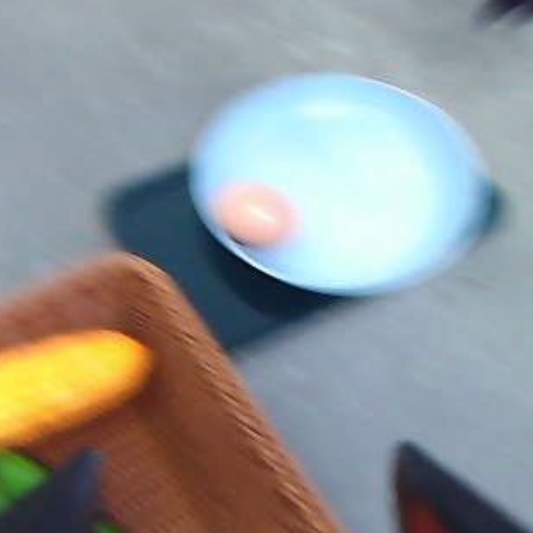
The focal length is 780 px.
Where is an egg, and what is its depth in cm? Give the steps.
Position in the image: (253, 214)
Opposite edges: (214, 214), (294, 214)
Size in the image = 294 - 214 = 80 px
True size: about 5.7 cm
Depth = focal length * true size / size in the image = 780 * 5.7 / 80 = 55.6 cm
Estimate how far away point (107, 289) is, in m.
0.487
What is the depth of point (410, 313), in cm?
53.7
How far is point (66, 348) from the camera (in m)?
0.458
